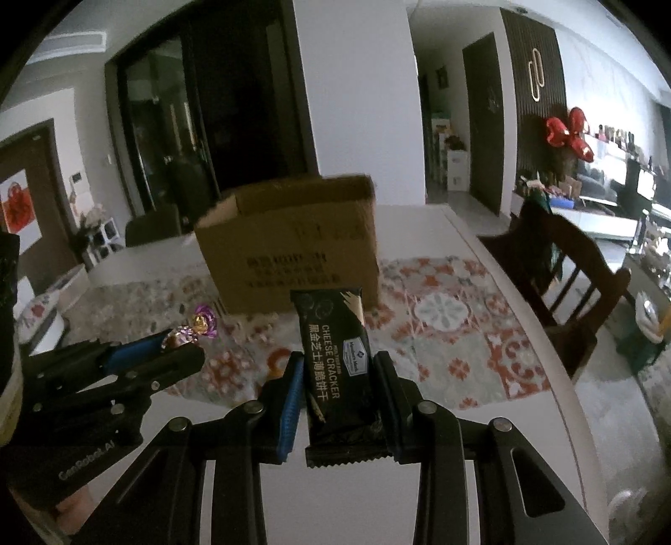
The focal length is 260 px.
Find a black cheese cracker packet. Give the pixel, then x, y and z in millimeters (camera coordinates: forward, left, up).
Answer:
(336,365), at (111, 2, -34)

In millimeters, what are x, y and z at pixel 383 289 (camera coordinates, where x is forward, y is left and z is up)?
(380, -64, -2)

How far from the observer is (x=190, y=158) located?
1.394 m

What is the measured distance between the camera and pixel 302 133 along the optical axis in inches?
47.50

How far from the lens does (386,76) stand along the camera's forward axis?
990mm

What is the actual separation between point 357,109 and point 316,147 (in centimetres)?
31.1

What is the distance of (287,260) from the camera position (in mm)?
307

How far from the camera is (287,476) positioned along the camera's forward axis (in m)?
0.179

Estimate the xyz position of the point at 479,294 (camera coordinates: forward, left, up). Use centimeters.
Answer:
(34.1, -20.5, -0.8)

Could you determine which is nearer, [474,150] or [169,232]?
[169,232]

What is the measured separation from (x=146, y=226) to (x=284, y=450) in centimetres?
111.6

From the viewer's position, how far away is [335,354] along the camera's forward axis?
11.4cm

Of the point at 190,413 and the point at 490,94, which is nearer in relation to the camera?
the point at 190,413

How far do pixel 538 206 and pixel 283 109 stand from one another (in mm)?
1430

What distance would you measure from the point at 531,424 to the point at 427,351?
0.148 metres

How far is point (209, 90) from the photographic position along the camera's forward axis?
3.689 ft

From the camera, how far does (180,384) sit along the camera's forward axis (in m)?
0.269

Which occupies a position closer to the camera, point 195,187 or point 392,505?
point 392,505
